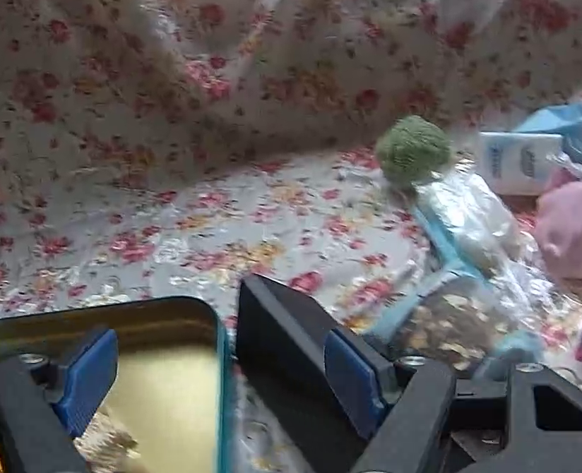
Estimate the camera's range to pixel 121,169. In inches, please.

The distance from the camera to pixel 121,169 is 21 inches.

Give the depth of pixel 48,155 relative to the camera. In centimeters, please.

Pixel 48,155 lies at roughly 51 centimeters from the camera.

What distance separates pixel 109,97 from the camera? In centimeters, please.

In camera coordinates, pixel 109,97 has a depth of 52 centimeters.

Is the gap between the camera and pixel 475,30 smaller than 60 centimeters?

Yes

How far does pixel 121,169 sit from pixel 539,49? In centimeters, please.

distance from pixel 539,49 to pixel 121,169 is roughly 45 centimeters

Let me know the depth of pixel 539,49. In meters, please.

The camera sees pixel 539,49 at a depth of 0.46 meters.

